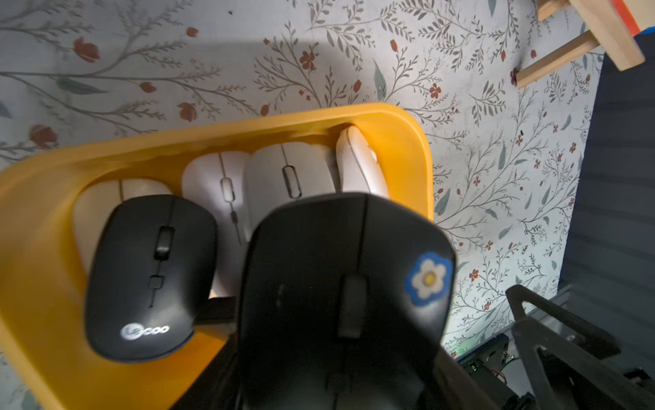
Based on this photo, what's the distance between the white logo @ x=132, y=331 and the point at x=297, y=82?
[A] 18.2 cm
[B] 31.6 cm
A
Tell which is farther away: the white logo @ x=132, y=331 or the point at x=434, y=125.
[A] the white logo @ x=132, y=331
[B] the point at x=434, y=125
B
How much distance separates the camera from the point at x=175, y=325?
[A] 24.6 cm
[B] 12.9 cm
B
Looking at this photo, is the point at x=534, y=115 or the point at x=186, y=341 farther from where the picture was taken?
[A] the point at x=534, y=115
[B] the point at x=186, y=341
A
How far away does the point at x=71, y=228 sit from the point where this was shot?
[A] 13.2 cm
[B] 22.2 cm
A
